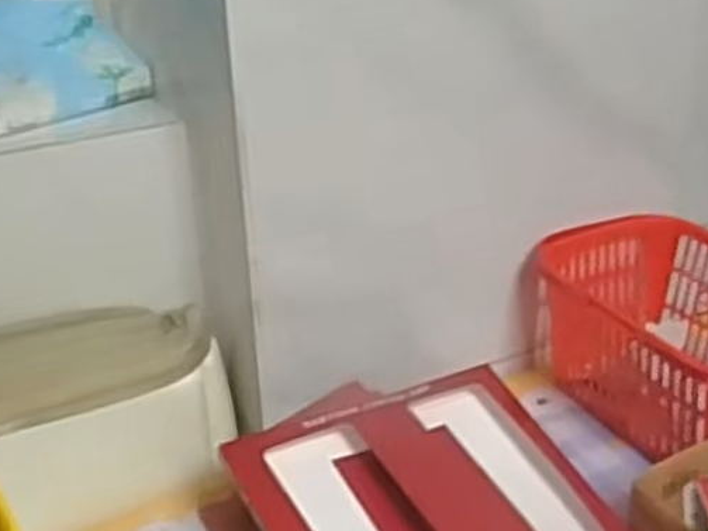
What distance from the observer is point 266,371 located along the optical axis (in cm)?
71.1

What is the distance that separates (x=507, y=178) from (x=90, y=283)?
0.982ft

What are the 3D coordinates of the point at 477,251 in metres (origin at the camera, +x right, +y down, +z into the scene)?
(0.090, -0.010, 0.759)

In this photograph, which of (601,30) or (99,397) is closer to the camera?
(99,397)

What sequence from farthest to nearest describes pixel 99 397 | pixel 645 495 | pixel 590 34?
1. pixel 590 34
2. pixel 99 397
3. pixel 645 495

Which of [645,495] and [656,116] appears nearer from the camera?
[645,495]

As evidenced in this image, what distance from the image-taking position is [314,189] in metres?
0.688

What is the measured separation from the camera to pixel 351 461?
0.629m

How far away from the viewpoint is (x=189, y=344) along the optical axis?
67.5 centimetres

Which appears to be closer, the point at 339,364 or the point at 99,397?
the point at 99,397

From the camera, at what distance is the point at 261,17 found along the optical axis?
620 mm

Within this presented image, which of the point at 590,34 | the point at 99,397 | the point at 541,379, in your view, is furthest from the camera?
the point at 541,379

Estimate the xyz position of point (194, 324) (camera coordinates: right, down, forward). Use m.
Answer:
(-0.104, 0.039, 0.690)

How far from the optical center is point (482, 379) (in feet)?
2.236

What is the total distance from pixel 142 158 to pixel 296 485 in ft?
0.810

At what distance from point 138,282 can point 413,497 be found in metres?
0.251

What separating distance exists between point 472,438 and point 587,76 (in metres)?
0.272

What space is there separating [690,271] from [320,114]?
1.081ft

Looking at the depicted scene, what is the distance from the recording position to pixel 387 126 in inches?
27.53

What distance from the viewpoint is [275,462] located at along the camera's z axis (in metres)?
0.608

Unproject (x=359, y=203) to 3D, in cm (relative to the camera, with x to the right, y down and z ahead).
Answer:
(0.4, -4.2, 71.0)

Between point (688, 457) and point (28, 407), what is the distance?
1.320ft

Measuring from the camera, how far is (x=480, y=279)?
767mm
